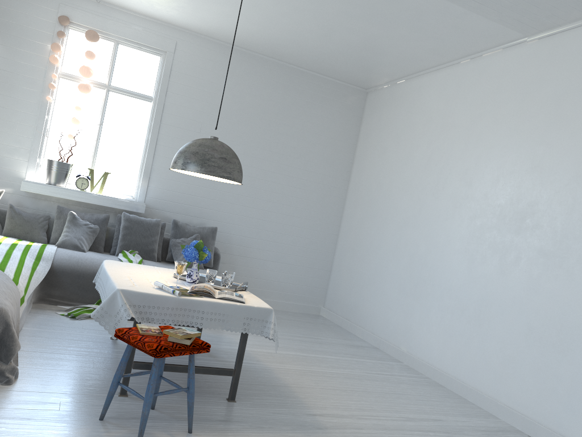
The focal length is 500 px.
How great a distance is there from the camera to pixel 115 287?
11.0 ft

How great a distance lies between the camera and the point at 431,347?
5.61 meters

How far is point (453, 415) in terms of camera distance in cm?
439

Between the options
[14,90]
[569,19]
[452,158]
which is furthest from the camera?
[14,90]

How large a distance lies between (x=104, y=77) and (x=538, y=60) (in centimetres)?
523

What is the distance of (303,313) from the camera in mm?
7891

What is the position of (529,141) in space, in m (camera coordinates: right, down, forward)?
(2.31, -0.83, 4.87)

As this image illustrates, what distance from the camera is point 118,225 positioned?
21.2 feet

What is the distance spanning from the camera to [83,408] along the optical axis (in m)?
3.08

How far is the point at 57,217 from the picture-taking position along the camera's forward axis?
6171 millimetres

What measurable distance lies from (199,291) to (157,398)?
30.6 inches

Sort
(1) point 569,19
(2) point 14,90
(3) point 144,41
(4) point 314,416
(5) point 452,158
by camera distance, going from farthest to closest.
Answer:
1. (3) point 144,41
2. (2) point 14,90
3. (5) point 452,158
4. (1) point 569,19
5. (4) point 314,416

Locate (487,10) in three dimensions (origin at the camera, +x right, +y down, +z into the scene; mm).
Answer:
(1838, -2030, 4716)

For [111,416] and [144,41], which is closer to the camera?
[111,416]

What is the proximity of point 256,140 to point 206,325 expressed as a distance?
445 cm

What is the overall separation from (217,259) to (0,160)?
9.76 ft

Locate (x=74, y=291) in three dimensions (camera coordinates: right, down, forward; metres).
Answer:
(-2.32, 0.69, 5.42)

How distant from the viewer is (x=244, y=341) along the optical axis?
3666mm

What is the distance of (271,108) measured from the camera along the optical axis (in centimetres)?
752

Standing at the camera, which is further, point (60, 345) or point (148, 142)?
point (148, 142)

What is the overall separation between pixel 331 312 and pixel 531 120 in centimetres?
411

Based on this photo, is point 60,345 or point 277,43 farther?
point 277,43

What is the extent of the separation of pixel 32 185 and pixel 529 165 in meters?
5.61
